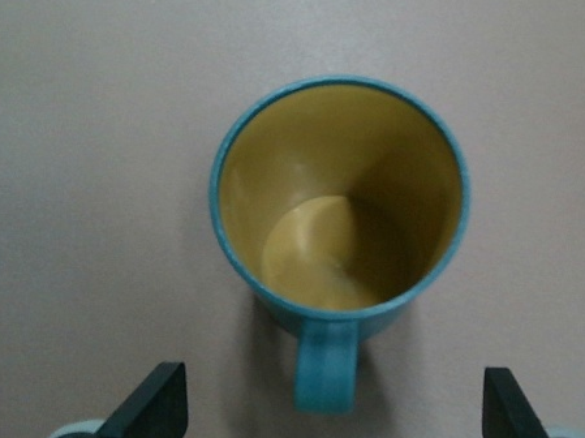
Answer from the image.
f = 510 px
From the end effector fingertips to the cup seen at column 339, row 179 it is 4.2 inches.
